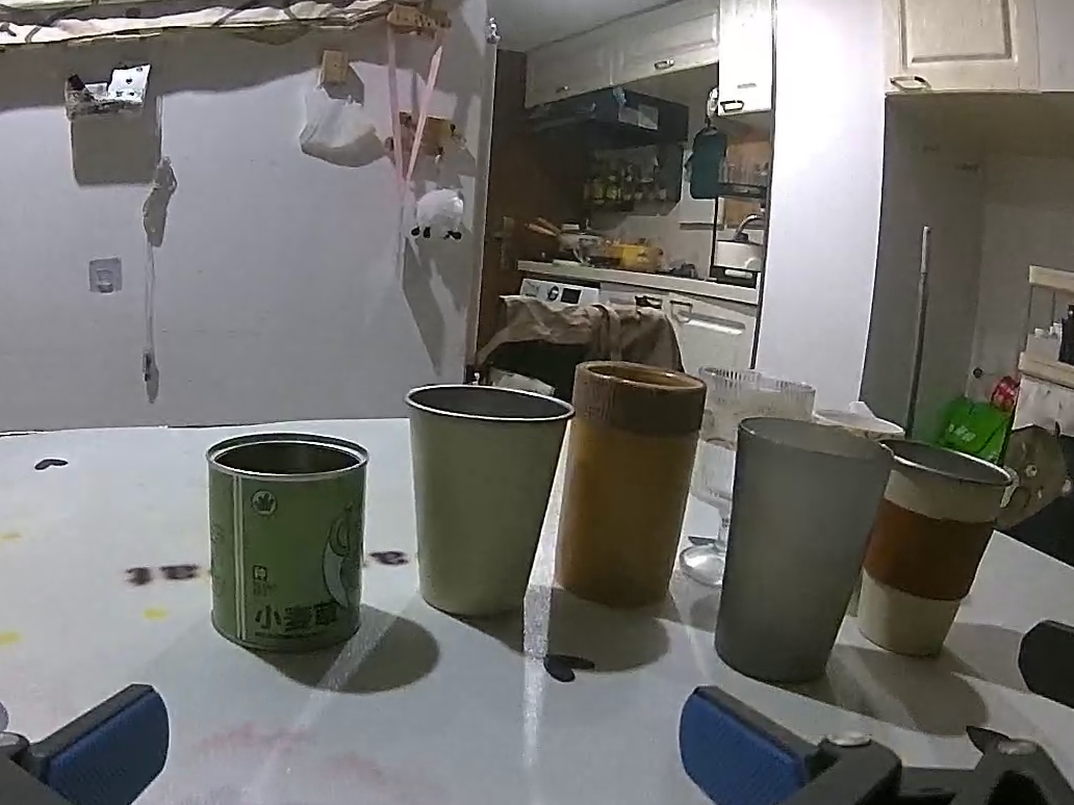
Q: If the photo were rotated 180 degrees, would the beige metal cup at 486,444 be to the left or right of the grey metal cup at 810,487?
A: Right
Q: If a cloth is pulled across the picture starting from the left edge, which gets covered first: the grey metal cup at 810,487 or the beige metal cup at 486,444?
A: The beige metal cup
